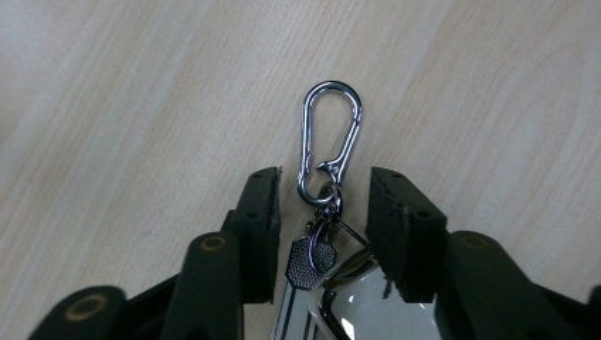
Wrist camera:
Operator: Please give distance of the silver carabiner at (333, 135) from the chrome key fob at (347, 303).
Options: 6 centimeters | 2 centimeters | 1 centimeter | 3 centimeters
Robot: 6 centimeters
Operator: Please give distance of point (138, 250) from point (234, 67).
Options: 4 centimeters | 8 centimeters | 1 centimeter | 2 centimeters
Robot: 8 centimeters
Operator: Please give distance of point (295, 196) from point (557, 184).
Options: 5 centimeters | 10 centimeters
Robot: 10 centimeters
Operator: Please give distance of point (374, 106) from point (315, 211).
Options: 2 centimeters | 5 centimeters
Robot: 5 centimeters
Operator: Please tell me the depth of point (315, 211) as seen from the camera.
Options: 19 centimeters | 12 centimeters
Robot: 12 centimeters
